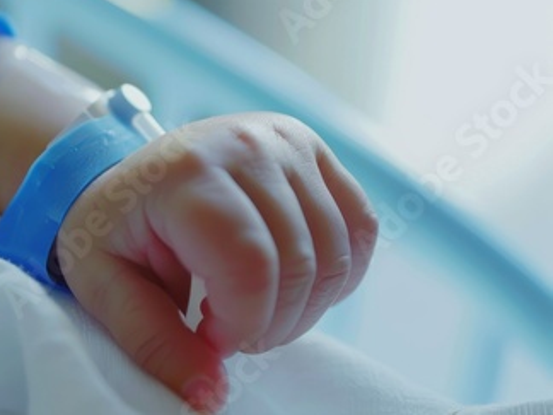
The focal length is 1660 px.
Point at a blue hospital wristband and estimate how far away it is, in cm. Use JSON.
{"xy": [65, 185], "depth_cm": 30.2}
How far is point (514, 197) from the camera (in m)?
0.39
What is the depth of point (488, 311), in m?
0.33
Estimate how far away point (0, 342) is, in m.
0.28
